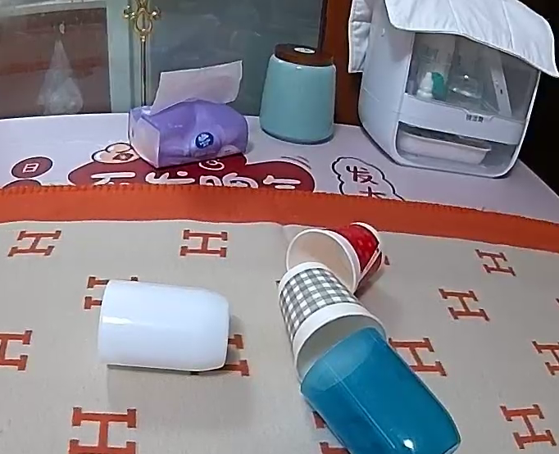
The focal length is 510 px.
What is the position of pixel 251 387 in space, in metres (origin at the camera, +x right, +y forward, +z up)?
(-0.020, 0.363, -0.119)

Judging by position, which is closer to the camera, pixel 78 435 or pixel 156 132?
pixel 78 435

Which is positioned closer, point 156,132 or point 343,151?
point 156,132

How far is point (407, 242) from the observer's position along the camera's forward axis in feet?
1.883

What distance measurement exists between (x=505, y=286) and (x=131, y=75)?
26.03 inches

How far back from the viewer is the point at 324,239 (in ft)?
1.414

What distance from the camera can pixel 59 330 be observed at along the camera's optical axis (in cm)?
37.7

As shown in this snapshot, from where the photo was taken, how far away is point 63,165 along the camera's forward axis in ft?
2.059

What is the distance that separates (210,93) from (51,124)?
0.927 feet

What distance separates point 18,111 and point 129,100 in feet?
0.651

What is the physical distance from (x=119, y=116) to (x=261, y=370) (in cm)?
56.2

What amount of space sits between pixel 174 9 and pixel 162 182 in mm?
353

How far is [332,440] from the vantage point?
0.335 metres

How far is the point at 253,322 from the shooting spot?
1.387ft

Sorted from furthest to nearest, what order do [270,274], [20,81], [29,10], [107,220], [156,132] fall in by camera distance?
[20,81] > [29,10] > [156,132] > [107,220] > [270,274]

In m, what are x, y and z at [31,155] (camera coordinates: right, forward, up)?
(-0.340, 0.650, 0.115)

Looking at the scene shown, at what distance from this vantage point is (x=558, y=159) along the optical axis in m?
2.638

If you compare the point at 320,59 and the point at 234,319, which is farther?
the point at 320,59

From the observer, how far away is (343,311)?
34.7cm

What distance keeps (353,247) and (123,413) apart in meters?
0.234

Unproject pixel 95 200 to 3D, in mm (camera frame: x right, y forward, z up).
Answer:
(-208, 554, 35)

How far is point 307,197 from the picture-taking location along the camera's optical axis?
0.623 m

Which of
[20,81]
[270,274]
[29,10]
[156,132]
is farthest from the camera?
[20,81]
